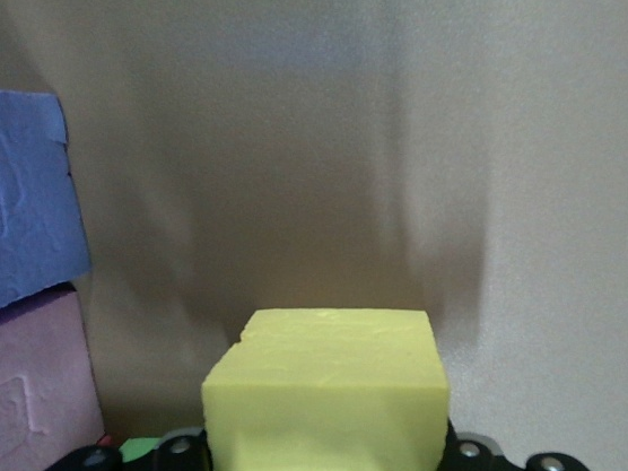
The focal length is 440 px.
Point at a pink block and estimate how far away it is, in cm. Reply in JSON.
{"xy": [51, 417], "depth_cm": 14.9}
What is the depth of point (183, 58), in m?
0.142
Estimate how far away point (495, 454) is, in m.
0.118
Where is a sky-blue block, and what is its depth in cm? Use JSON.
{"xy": [43, 247], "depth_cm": 13.8}
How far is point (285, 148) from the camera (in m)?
0.149
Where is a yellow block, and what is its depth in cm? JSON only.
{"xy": [328, 403], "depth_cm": 11.0}
